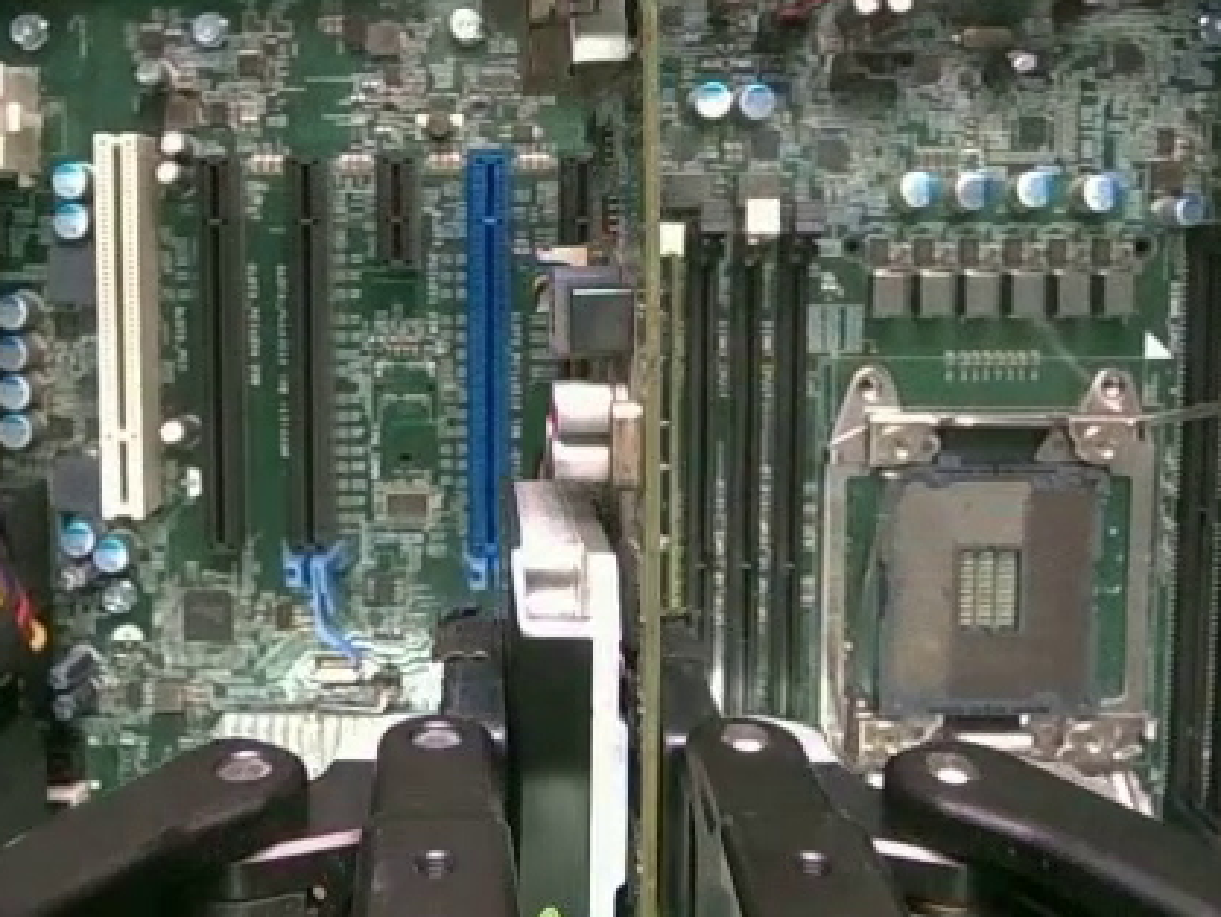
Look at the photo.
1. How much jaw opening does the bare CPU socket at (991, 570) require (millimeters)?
around 50 mm
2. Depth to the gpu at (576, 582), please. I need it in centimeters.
around 12.9 cm
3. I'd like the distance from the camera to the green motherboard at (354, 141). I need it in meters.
around 0.265 m
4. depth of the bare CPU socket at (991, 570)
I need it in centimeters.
around 26.7 cm
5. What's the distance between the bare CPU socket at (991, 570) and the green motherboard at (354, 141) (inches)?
around 7.0 in
